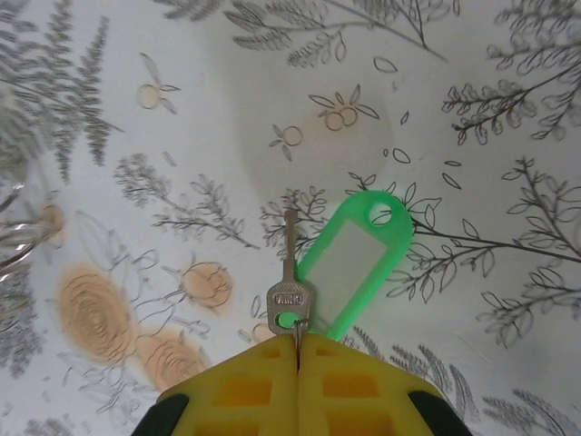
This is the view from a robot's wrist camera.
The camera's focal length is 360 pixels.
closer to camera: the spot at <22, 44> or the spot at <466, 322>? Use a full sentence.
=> Of the spot at <22, 44> and the spot at <466, 322>, the shallower in depth is the spot at <466, 322>.
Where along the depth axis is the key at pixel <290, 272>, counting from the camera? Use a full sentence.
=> The estimated depth of the key at pixel <290, 272> from the camera is 102 mm.
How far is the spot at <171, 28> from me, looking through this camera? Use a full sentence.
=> The spot at <171, 28> has a depth from the camera of 110 mm.
